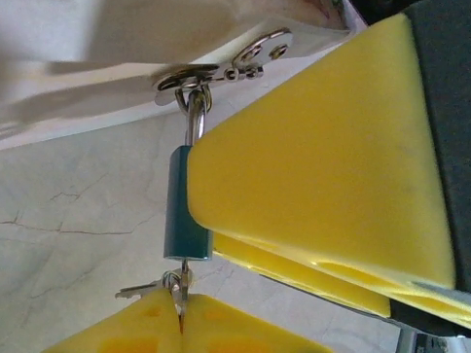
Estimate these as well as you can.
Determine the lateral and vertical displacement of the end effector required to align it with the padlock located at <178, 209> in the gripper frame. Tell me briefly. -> 0.1cm to the left and 2.4cm up should do it.
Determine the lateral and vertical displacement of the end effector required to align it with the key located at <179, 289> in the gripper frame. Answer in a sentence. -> Move 0.1cm to the left and 0.7cm up to align with the key located at <179, 289>.
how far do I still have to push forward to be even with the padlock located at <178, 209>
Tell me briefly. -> 1.1cm ahead.
